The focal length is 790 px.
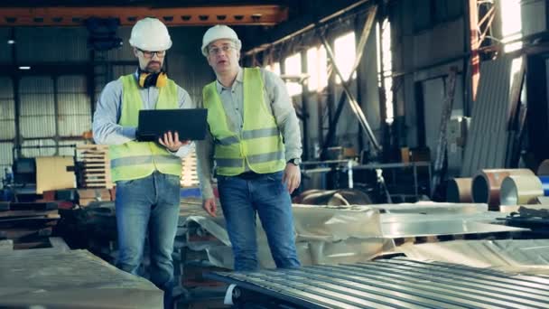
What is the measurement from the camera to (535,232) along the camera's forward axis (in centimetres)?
564

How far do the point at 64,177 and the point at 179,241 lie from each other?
5.87 m

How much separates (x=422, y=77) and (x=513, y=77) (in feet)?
13.5

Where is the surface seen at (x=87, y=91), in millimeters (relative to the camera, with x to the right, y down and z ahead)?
(-6642, -2225, 27938)

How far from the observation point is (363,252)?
203 inches

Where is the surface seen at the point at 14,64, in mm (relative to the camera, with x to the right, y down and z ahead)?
(-8920, -3087, 27078)

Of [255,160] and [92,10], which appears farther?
[92,10]

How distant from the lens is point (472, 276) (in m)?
2.79

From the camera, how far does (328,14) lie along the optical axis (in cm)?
2003

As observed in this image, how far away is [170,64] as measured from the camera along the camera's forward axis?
28141mm

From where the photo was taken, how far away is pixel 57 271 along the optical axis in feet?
8.76

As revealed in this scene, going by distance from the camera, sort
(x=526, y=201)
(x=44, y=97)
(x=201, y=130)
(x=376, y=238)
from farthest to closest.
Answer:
(x=44, y=97), (x=526, y=201), (x=376, y=238), (x=201, y=130)

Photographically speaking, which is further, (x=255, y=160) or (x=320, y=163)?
(x=320, y=163)

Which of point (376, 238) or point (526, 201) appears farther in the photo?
point (526, 201)

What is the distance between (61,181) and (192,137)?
23.4ft

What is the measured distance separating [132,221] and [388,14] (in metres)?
14.7

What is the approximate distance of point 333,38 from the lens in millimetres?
21125

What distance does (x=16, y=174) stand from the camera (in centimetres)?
1398

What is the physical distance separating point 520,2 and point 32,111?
19.0m

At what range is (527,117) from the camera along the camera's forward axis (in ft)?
42.4

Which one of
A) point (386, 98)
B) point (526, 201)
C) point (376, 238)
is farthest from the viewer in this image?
point (386, 98)

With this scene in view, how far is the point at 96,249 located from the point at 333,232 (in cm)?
233

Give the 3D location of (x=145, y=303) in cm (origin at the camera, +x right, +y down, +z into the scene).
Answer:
(-35, 40, 212)
